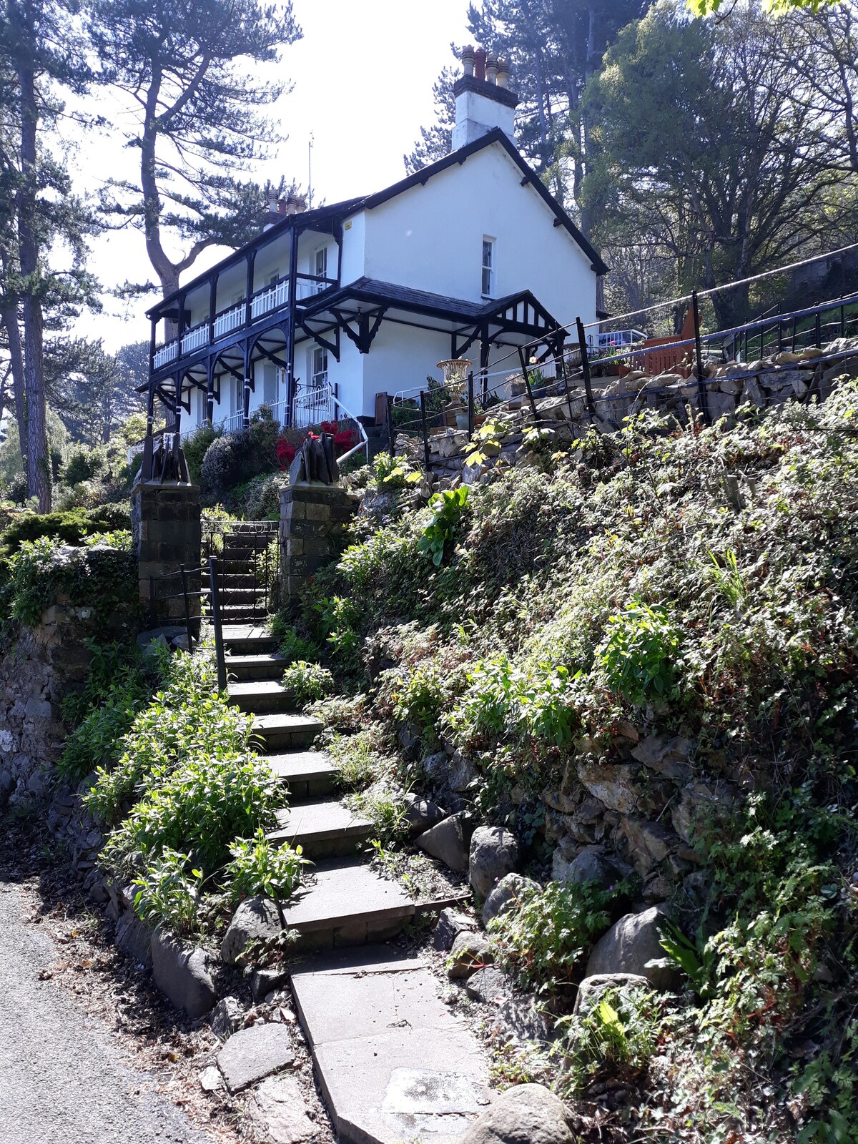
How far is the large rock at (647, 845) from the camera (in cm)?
403.5
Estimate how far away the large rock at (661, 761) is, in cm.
408.6
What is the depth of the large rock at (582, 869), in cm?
420.3
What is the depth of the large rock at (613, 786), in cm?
432.4
